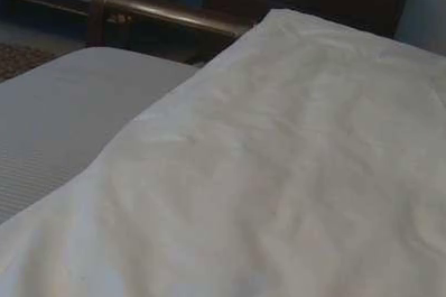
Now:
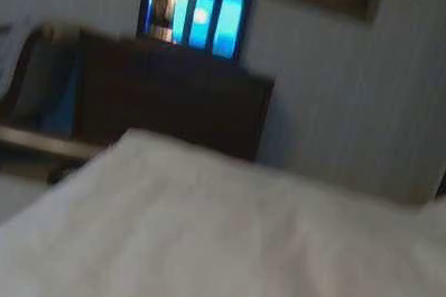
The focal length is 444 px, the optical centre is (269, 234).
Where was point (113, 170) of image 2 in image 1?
[270, 42]
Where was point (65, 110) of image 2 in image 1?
[192, 0]
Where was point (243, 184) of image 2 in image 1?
[406, 60]
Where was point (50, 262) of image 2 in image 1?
[241, 116]
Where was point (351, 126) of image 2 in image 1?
out of view
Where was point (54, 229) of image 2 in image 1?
[233, 89]
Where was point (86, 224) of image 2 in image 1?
[262, 87]
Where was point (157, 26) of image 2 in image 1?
out of view
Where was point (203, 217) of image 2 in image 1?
[376, 87]
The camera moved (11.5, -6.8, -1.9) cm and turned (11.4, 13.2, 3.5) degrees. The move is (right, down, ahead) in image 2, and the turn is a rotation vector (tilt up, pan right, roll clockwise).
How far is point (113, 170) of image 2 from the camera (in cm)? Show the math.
In image 1: (270, 42)
Lens distortion: small
Corrected for the turn = (270, 42) rotated by (-11.4, -13.2, -3.5) degrees = (160, 140)
Shift in x = 160 − 113 = 47 px
Pixels from centre = 160 − 269 = -109 px
Depth = (focal length × move right − pixels from centre × move ahead) ÷ shift = (444 × 11.5 − (-109) × (-1.9)) ÷ 47 = (5106 − 207.1) ÷ 47 = 4898.9 ÷ 47 = 104.2 cm
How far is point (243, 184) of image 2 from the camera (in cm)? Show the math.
In image 1: (406, 60)
Lens distortion: small
Corrected for the turn = (406, 60) rotated by (-11.4, -13.2, -3.5) degrees = (288, 156)
Shift in x = 288 − 243 = 45 px
Pixels from centre = 288 − 269 = 19 px
Depth = (focal length × move right − pixels from centre × move ahead) ÷ shift = (444 × 11.5 − 19 × (-1.9)) ÷ 45 = (5106 − (-36.1)) ÷ 45 = 5142.1 ÷ 45 = 114.3 cm
